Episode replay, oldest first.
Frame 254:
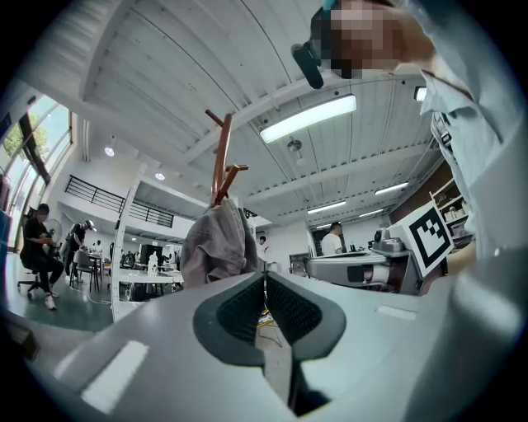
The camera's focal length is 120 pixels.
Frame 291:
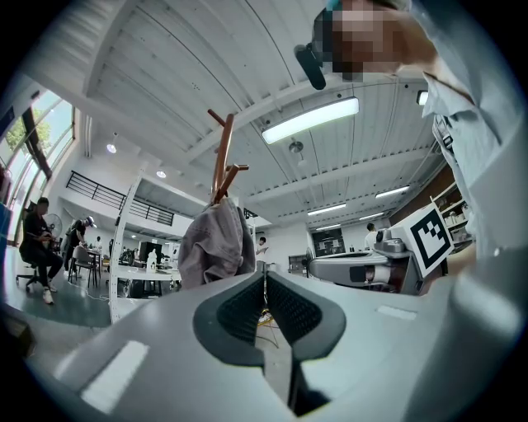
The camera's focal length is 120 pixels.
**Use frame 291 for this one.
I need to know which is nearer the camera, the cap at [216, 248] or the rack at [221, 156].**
The cap, by the look of it.

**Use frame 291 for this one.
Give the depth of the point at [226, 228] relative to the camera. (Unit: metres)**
That's 0.20 m.

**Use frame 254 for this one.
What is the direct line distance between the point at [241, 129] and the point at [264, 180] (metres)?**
~1.39 m

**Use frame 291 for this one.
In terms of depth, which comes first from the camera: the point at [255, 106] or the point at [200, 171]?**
The point at [255, 106] sits closer.

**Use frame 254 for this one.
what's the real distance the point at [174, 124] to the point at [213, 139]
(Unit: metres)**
The distance is about 0.65 m.

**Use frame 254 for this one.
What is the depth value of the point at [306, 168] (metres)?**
The camera is 2.57 m from the point at [306, 168].

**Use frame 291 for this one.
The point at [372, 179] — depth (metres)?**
Estimated at 2.77 m.

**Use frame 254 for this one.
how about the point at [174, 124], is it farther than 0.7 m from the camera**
yes

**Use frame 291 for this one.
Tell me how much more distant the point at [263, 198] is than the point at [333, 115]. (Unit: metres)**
It's 2.19 m deeper.

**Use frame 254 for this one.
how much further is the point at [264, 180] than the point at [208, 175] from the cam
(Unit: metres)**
0.49 m more distance.

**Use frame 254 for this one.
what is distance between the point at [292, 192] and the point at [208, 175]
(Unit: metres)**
That's roughly 2.17 m.

